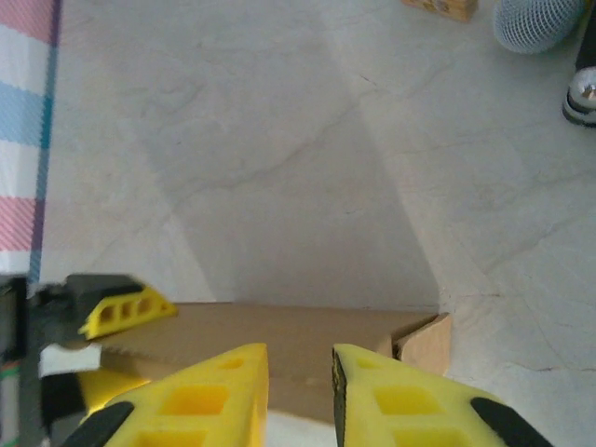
With respect to the gripper tips, the lateral displacement of the cardboard seen at 158,348 is 2.6 inches to the left.
The distance from the camera to the cardboard seen at 158,348 is 6.8 inches.
